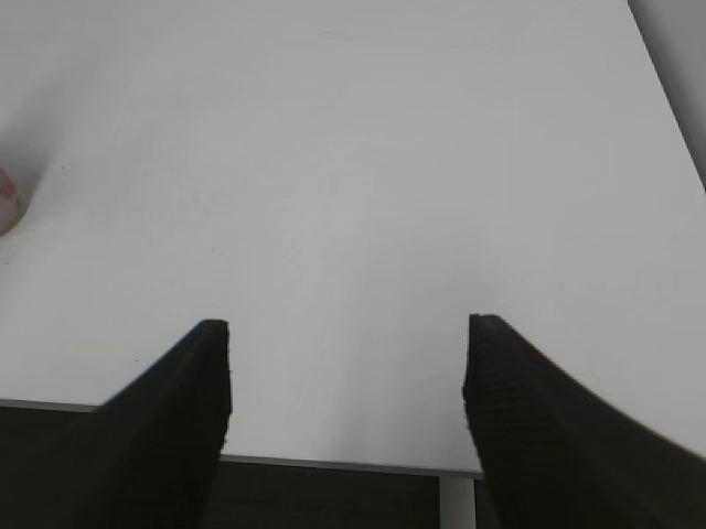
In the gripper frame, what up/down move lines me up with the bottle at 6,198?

Move 0.071 meters down.

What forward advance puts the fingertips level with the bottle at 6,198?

Around 0.312 meters forward.

